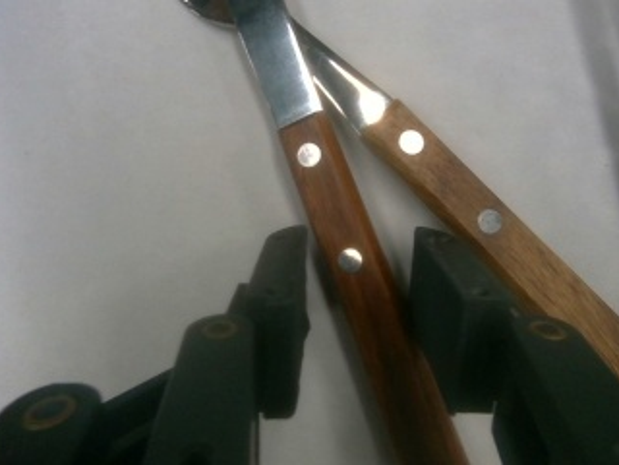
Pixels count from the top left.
Is it the case that point 74,316 is closer to the camera than point 240,309?

No

Could you check if point 403,322 is closer to the camera than 2 inches?

No

How far is point 157,384 from where the picture was taken?

Approx. 2.6 inches

How far does point 6,336 lie from the point of view of this shot?

Approx. 4.3 inches

What is the Euclidean distance between point 403,322 and point 240,309?

Approx. 1.4 inches

Estimate depth: point 60,35.

Approx. 4.6 inches

